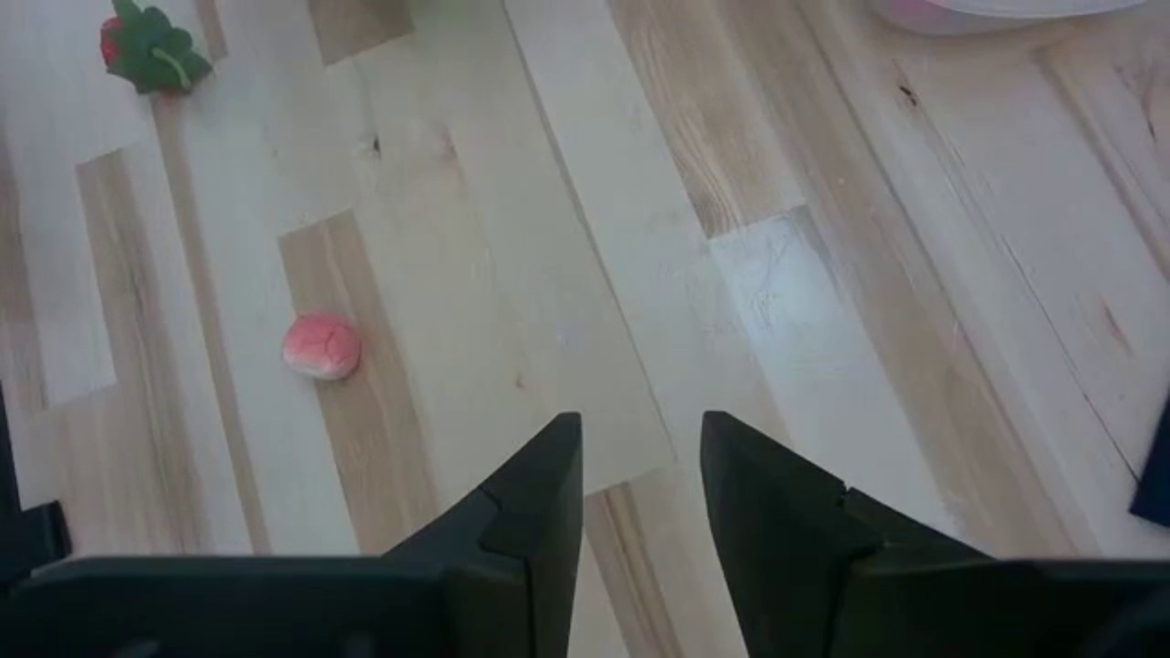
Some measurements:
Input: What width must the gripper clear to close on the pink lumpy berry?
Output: I'd put it at 2.9 cm.
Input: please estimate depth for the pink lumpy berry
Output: 23.5 cm or so.
